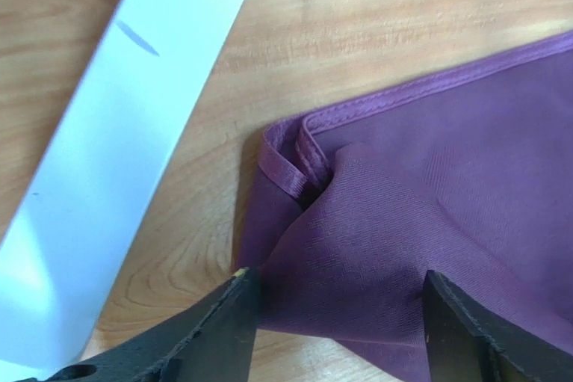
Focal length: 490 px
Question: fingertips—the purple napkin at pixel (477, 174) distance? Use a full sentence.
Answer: The straight-line distance between the gripper tips and the purple napkin is 9.0cm.

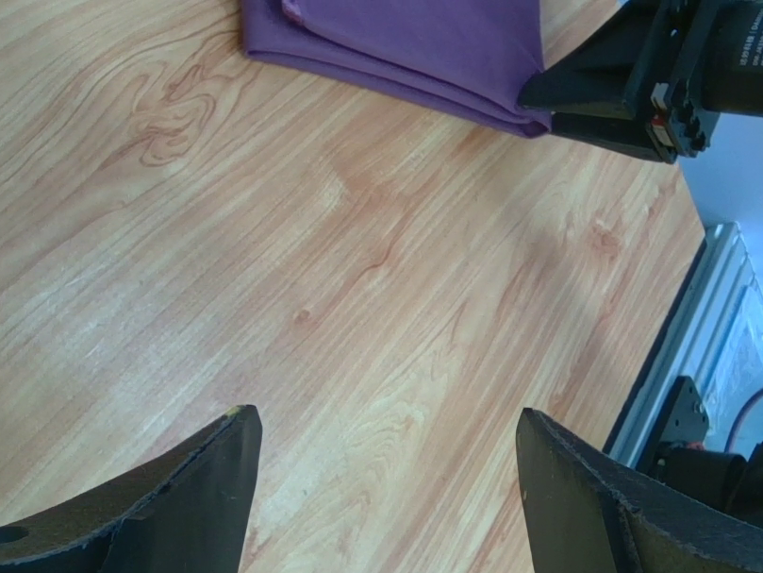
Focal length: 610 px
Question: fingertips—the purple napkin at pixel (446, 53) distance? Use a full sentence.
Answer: The straight-line distance between the gripper tips and the purple napkin is 26.0cm.

